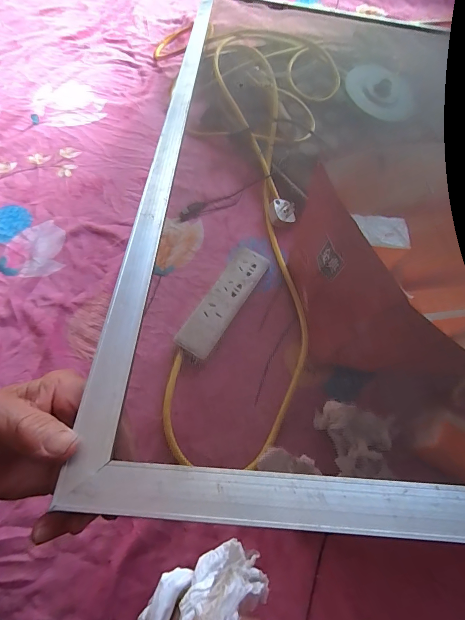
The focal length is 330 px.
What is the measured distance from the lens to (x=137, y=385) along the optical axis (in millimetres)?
436

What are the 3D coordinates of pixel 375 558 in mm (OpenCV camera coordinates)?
(161, 279, 368)

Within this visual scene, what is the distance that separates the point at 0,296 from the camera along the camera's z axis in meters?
0.484

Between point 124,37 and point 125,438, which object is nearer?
point 125,438

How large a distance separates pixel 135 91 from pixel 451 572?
0.963 meters

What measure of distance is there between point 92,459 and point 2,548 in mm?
276

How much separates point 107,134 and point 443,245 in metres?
0.632

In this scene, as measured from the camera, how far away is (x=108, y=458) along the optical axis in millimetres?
198

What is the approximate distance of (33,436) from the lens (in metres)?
0.194

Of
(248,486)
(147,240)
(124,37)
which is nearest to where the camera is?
(248,486)

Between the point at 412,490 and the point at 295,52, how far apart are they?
82.6cm

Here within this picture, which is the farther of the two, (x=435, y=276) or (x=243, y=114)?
(x=243, y=114)

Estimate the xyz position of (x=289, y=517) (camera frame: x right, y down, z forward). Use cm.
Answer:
(3.1, 11.4, 18.0)

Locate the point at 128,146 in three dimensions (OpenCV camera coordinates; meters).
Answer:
(-0.205, -0.321, 0.641)

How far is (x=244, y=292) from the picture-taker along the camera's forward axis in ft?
1.570

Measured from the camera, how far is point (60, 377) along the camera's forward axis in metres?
0.239

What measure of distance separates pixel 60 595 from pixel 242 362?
315 millimetres

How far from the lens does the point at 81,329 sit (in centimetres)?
47.2

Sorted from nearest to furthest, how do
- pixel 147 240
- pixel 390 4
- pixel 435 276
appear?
pixel 147 240
pixel 435 276
pixel 390 4

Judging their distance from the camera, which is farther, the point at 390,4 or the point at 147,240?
the point at 390,4

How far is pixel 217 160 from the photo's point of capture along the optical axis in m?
0.640

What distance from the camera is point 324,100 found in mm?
687

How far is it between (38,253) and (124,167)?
230 millimetres
